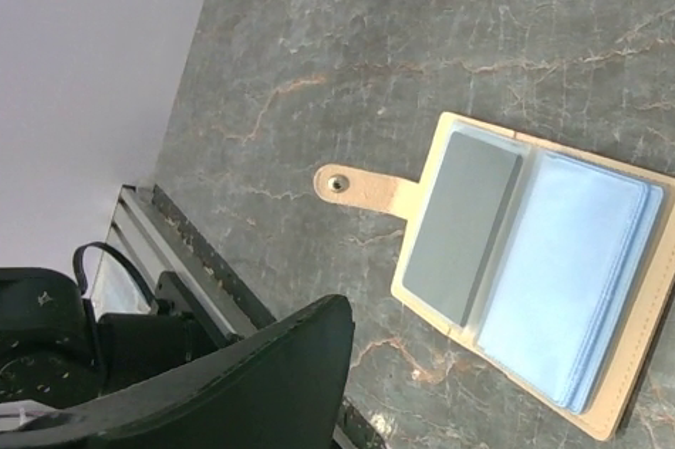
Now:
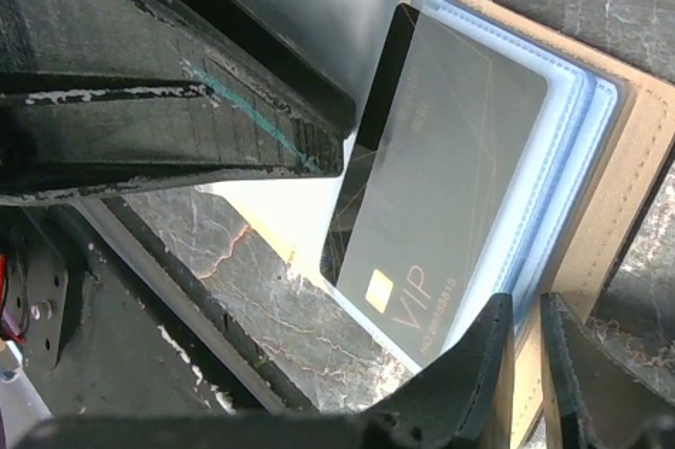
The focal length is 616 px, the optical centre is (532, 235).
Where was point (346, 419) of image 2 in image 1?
on the gripper
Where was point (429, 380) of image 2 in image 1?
on the gripper
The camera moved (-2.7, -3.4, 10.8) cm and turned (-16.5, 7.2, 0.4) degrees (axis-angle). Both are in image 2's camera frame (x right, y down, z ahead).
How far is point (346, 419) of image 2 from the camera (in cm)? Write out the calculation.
Match in image 1: it moves with the camera, so can't triangulate
Depth ≈ 3.4 cm
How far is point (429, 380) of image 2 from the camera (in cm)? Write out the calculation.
Match in image 1: it moves with the camera, so can't triangulate
Depth ≈ 9.1 cm
